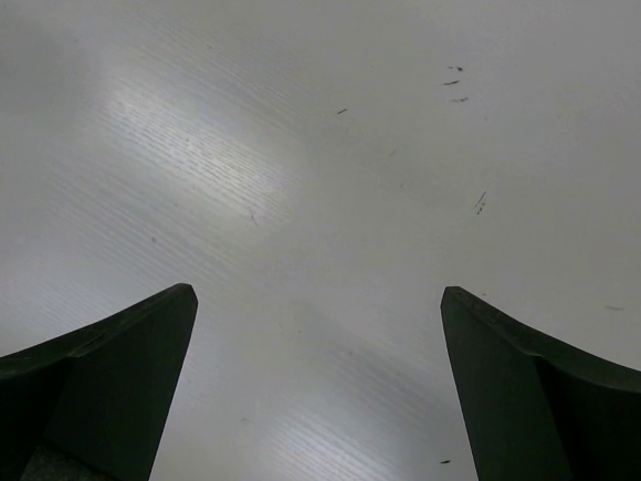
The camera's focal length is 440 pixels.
point <146, 342> or point <542, 422> nearer to camera
point <542, 422>
point <205, 34> or point <543, 443> nearer to camera
point <543, 443>
From the camera, how far is point <553, 234>?
29.5 cm
Give me the depth of point <196, 140>.
30.4 cm
i need the depth for point <20, 107>
30.9 cm
Estimate how far point <542, 422> lies from point <205, 34> in the physical scene.
31.4 cm
In three-dimensional space, how far apart are point <553, 234> and point <543, 443>?
25.5 cm
